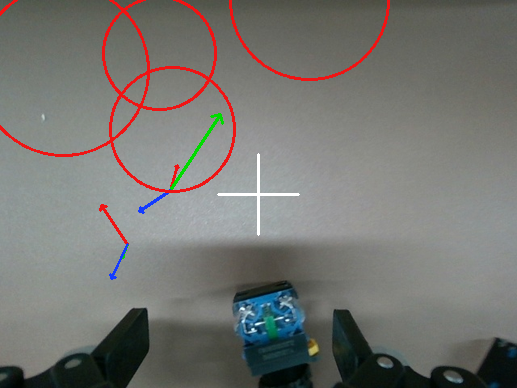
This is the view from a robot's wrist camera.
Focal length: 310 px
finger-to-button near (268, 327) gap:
0.015 metres
